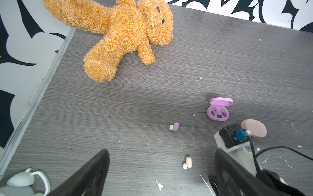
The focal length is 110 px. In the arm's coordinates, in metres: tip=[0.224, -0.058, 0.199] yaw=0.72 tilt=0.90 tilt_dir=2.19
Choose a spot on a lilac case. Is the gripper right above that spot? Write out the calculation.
Lilac case: at (218, 112)
Where the gripper would land: (150, 150)
Offset right in the image ~ 0.185 m
Offset up in the image ~ 0.087 m
Image right, in the arm's axes = (cos(yaw), sin(yaw)) = (cos(0.72), sin(0.72)) = (0.752, 0.659)
Image up, in the arm's axes = (-sin(yaw), cos(yaw)) = (-0.659, 0.752)
Move = offset right * image right + offset up * image up = 0.185 * (0.752, 0.659) + 0.087 * (-0.659, 0.752) = (0.082, 0.187) m
New position = tip + move = (0.224, -0.058) + (0.082, 0.187) = (0.306, 0.129) m
Distance to move = sqrt(0.082**2 + 0.187**2) = 0.204 m
Lined up (within 0.02 m)? 0.204 >= 0.02, so no
